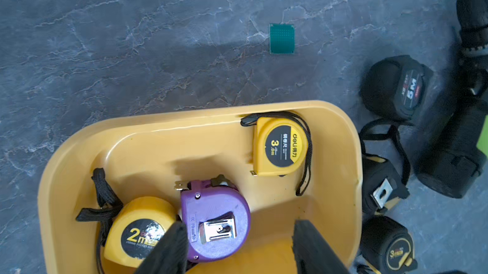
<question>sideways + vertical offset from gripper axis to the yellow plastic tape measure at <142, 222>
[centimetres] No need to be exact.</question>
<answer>Left: 8 cm, then down: 7 cm.</answer>
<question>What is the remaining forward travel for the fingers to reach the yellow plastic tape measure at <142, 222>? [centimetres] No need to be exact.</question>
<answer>6 cm.</answer>
